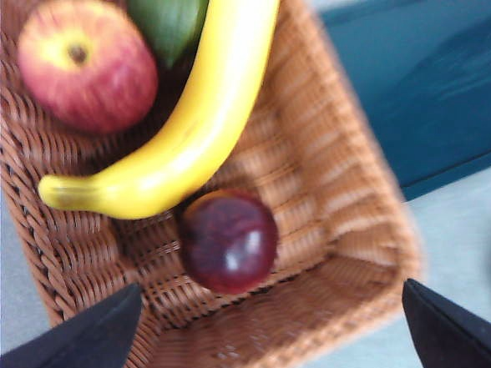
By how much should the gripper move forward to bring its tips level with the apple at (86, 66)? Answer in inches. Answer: 3.9 in
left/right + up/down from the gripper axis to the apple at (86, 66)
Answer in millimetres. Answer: 96 mm left and 67 mm up
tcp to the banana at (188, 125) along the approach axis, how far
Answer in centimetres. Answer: 11.7 cm
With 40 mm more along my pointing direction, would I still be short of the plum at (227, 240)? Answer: Yes
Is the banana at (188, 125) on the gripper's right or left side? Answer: Left
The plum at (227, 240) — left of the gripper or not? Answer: Yes
